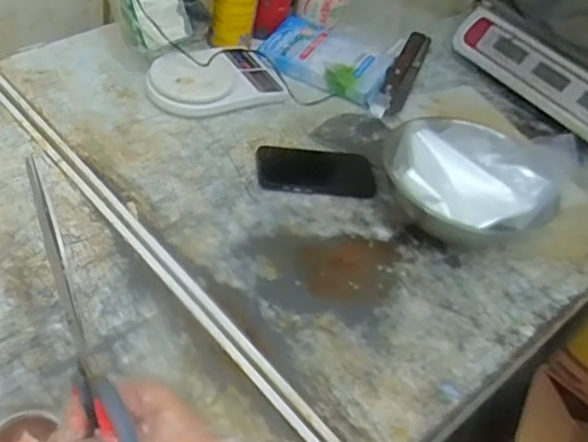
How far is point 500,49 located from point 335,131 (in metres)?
0.33

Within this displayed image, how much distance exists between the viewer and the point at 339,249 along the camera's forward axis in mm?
774

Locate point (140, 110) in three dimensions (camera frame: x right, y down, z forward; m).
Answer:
(-0.222, -0.160, 0.869)

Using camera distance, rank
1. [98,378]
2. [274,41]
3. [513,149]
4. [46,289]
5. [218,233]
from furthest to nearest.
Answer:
[274,41] → [513,149] → [218,233] → [46,289] → [98,378]

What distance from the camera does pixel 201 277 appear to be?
68.7 centimetres

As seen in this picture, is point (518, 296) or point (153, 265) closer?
point (153, 265)

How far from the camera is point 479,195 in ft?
2.57

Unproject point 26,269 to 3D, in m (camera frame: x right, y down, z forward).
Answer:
(-0.290, 0.054, 0.631)

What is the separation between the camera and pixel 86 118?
830 millimetres

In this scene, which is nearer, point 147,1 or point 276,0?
point 147,1

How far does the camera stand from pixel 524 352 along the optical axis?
2.440 feet

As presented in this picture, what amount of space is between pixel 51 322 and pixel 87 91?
1.340ft

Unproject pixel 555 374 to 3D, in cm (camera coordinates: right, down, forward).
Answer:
(42.1, 25.7, 116.7)

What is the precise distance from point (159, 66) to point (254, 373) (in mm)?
483

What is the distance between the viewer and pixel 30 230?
666mm

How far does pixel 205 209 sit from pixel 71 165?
18.6 cm

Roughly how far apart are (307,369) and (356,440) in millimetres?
80

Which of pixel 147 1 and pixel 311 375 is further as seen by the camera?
pixel 147 1

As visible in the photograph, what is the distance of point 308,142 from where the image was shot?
35.46 inches

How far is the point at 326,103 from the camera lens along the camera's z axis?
0.97 metres

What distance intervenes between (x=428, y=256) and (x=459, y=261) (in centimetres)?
3.6

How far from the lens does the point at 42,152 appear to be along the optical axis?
0.77m

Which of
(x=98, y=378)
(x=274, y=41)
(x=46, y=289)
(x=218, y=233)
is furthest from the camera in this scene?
(x=274, y=41)
